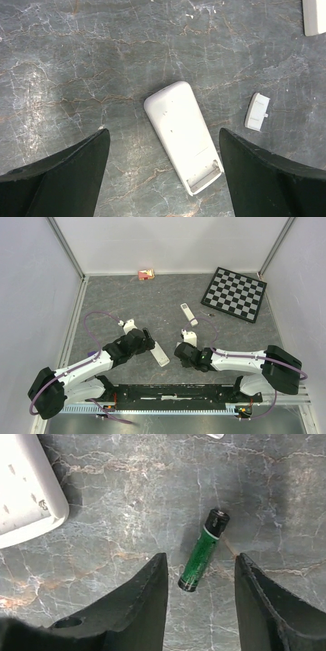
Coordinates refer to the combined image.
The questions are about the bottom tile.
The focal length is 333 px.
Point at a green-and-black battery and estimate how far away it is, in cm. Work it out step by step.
Pixel: (203, 550)
Endpoints: (185, 591), (221, 511)
Apparent size = √((221 − 185)² + (591 − 511)²) = 88 px
True size ≈ 4.4 cm
Distance = focal length × true size / apparent size = 333 × 4.4 / 88 = 16.7 cm
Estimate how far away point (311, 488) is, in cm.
15.2
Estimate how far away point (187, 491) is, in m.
0.160
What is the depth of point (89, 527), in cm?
17.2
